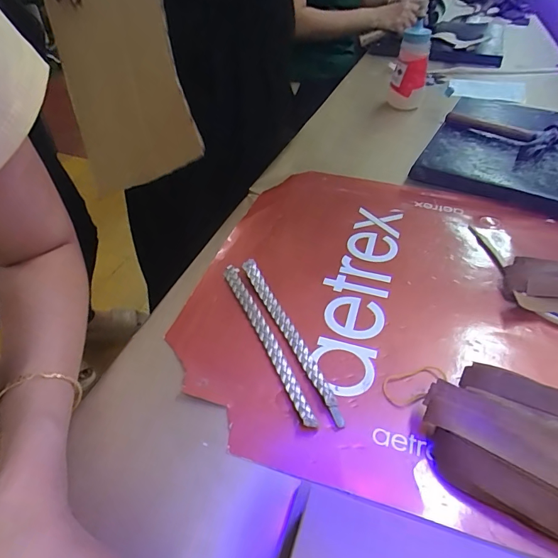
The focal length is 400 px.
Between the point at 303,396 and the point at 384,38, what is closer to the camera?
the point at 303,396

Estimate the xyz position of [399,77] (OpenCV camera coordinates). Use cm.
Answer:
(21.9, -36.7, 73.5)

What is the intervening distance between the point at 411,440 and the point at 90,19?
50.7 centimetres

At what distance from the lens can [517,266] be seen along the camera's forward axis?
407 millimetres

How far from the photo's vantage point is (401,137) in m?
0.72

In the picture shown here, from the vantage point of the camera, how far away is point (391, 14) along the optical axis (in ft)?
3.41

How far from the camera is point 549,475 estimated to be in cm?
25.3

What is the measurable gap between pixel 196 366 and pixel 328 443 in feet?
0.41

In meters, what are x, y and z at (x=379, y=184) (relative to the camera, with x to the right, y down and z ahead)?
(0.139, -0.131, 0.559)

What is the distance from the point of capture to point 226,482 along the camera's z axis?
10.95 inches

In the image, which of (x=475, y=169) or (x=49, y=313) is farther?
(x=475, y=169)

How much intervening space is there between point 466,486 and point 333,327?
0.16m

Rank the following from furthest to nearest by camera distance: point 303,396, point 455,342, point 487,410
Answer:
point 455,342 > point 303,396 > point 487,410

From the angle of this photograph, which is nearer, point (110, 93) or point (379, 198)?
point (110, 93)

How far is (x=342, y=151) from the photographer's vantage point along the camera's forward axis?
26.22 inches

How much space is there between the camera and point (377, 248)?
45.5 centimetres

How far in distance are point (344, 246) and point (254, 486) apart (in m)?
0.27

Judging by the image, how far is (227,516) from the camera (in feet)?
0.86

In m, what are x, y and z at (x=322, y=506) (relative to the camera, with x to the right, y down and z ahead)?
(0.021, 0.109, 0.194)

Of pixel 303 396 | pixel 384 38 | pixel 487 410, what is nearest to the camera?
pixel 487 410

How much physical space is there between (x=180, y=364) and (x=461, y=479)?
0.746 feet

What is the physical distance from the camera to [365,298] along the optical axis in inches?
15.72

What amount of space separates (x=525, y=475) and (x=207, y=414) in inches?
8.62
